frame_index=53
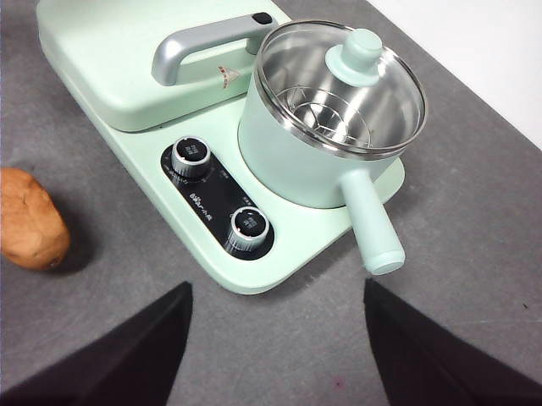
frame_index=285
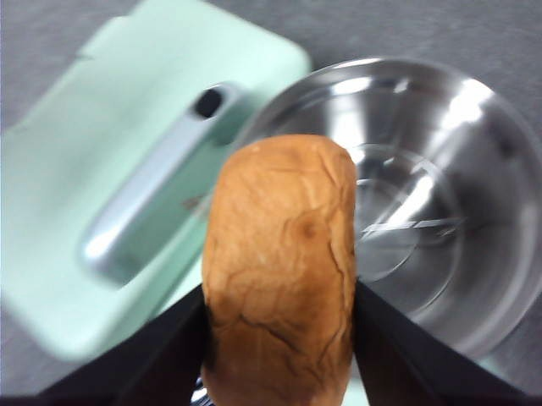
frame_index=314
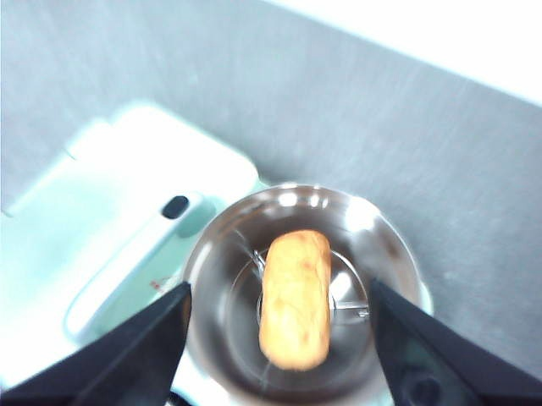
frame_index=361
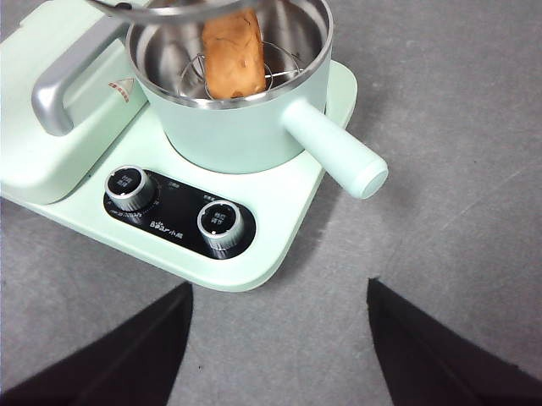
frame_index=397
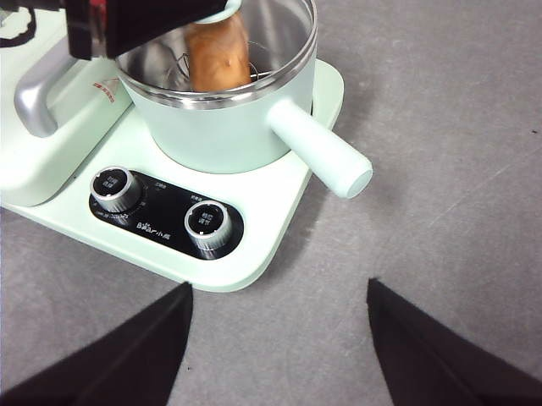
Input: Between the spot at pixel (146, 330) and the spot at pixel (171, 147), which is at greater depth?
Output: spot at pixel (171, 147)
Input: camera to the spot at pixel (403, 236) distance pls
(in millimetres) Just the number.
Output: 353
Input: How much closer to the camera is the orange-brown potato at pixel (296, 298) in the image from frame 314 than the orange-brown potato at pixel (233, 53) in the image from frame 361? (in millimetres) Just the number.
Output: 39
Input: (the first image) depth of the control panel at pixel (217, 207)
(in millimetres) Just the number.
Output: 336
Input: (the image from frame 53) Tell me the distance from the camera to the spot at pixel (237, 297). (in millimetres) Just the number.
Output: 359
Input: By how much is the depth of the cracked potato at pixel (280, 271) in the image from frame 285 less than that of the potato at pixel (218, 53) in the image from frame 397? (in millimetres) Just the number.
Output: 183
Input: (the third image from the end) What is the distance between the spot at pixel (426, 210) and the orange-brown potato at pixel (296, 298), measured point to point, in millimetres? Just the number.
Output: 243
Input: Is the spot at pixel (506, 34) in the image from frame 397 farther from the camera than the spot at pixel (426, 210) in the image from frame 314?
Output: Yes
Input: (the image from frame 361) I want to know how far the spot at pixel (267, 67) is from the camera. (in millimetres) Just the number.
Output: 348
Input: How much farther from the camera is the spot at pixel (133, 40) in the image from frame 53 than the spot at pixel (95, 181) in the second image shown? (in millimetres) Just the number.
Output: 109
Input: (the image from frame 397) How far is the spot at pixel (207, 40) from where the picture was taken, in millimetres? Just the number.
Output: 279
